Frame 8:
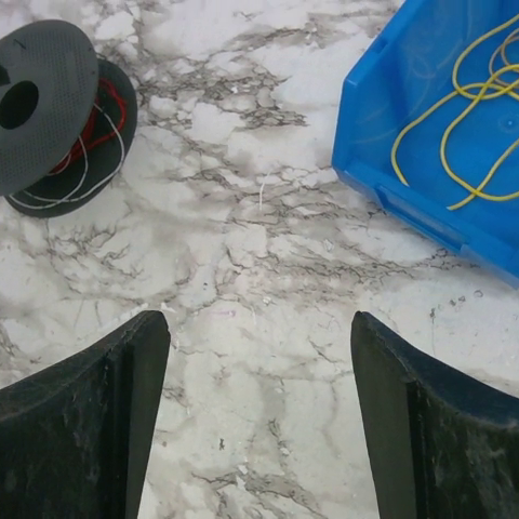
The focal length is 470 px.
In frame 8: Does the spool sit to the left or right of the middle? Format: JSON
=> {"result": "left"}
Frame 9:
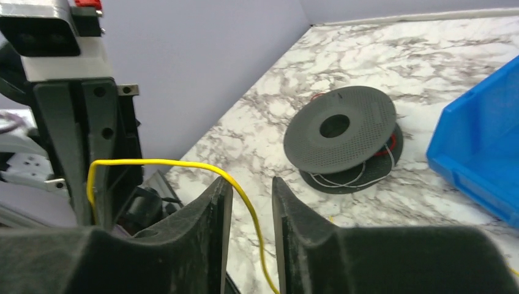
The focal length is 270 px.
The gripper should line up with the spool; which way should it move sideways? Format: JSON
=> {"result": "right"}
